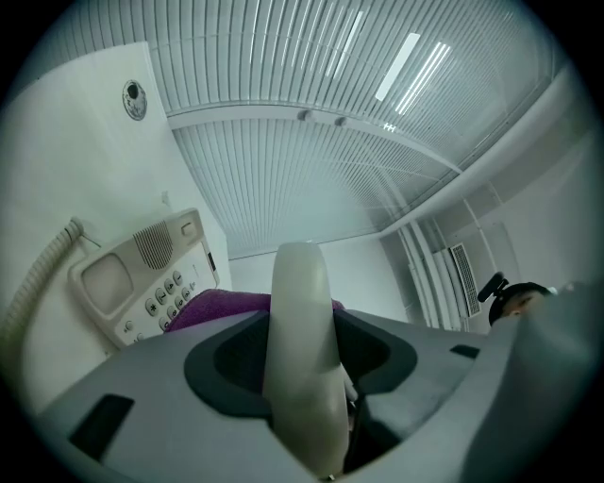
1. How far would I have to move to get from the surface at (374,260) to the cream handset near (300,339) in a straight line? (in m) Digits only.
1.762
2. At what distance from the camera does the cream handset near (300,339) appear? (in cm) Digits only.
7.9
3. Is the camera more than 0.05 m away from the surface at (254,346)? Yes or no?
yes
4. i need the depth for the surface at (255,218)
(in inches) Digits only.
28.6
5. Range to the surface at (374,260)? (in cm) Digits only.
161.6
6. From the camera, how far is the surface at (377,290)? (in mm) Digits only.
1480
